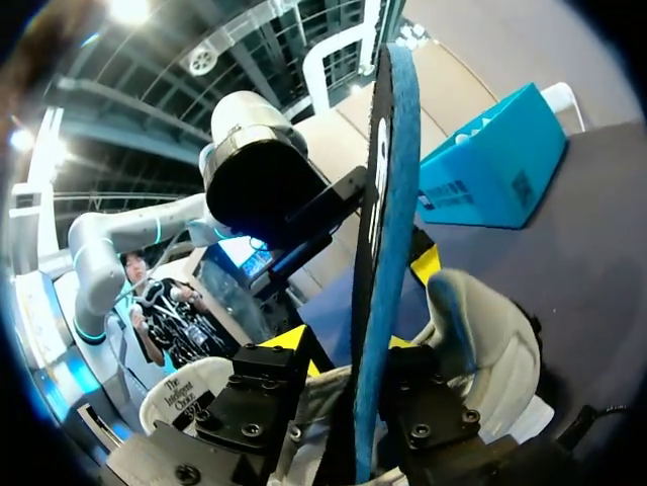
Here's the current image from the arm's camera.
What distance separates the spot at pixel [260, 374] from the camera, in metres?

approximately 0.071m

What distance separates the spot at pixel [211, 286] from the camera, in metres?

approximately 2.229m

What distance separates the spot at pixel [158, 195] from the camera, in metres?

approximately 3.864m

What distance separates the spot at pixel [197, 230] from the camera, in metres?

approximately 0.525m

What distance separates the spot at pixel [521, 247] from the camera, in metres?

approximately 0.192m

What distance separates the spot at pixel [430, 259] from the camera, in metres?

approximately 0.116m

